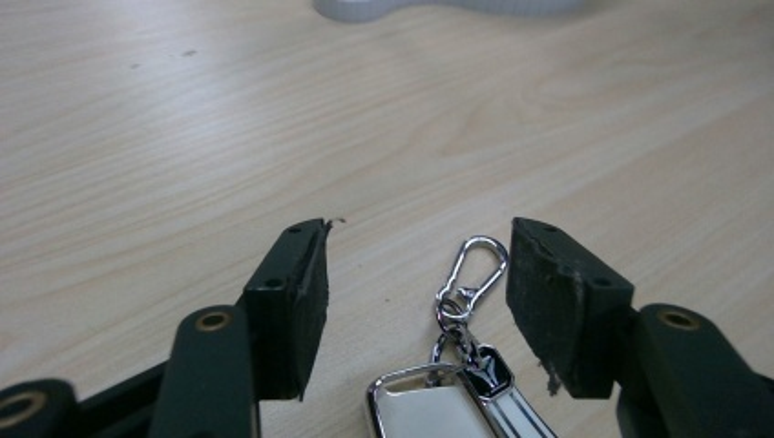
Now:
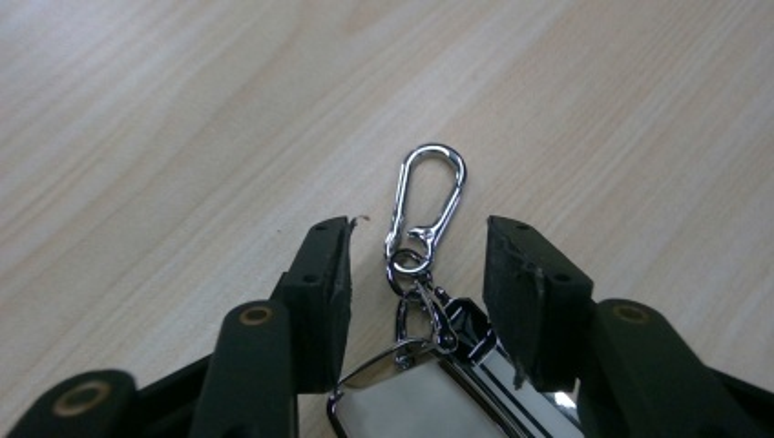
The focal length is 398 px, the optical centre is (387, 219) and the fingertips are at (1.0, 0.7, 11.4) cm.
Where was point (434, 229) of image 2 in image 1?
[476, 292]
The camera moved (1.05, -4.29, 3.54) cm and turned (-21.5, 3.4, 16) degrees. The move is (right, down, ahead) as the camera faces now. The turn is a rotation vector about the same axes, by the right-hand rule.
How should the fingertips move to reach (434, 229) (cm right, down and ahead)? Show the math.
In image 1: (476, 292)
Lens distortion: small
With the camera's turn undone = (476, 292) rotated by (21.5, -3.4, -16) degrees = (448, 118)
Parallax in y = 118 - 229 = -111 px
Pixels from centre = 118 - 219 = -101 px
Depth = (focal length * move down - pixels from centre * move ahead) / parallax = (398 * (-4.29) - (-101) * 3.54) / (-111) = (-1707.42 - (-357.54)) / (-111) = -1349.88 / (-111) = 12.2 cm
Right of the camera = (x - centre x) * depth / focal length = (434 - 387) * 12.2 / 398 = 1.4 cm
Down from the camera = (y - centre y) * depth / focal length = (229 - 219) * 12.2 / 398 = 0.3 cm
Offset = (right, down, depth) - fingertips = (1.4, 0.3, 12.2) - (1.0, 0.7, 11.4) = (0.4, -0.4, 0.8) cm
If I closed now, would that point be between the fingertips? maybe
